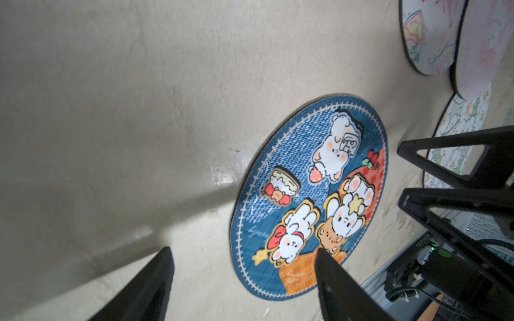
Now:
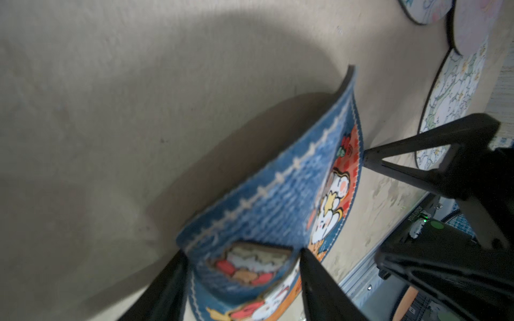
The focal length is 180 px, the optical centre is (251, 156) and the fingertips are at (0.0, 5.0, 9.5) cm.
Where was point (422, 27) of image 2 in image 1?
[427, 77]
